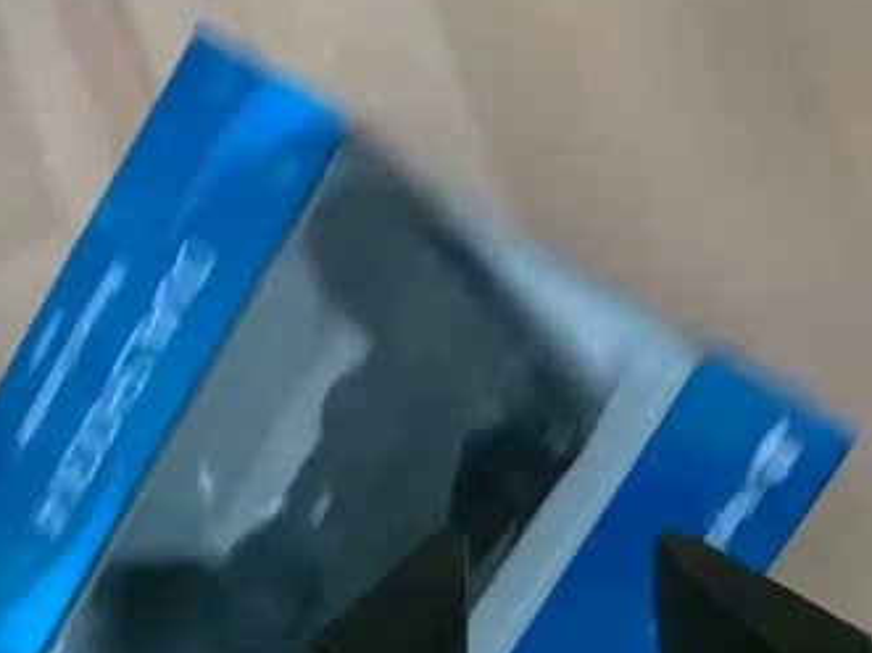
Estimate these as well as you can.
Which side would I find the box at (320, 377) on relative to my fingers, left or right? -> Left for the box at (320, 377).
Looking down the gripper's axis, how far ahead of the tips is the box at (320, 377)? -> Roughly 129 millimeters.
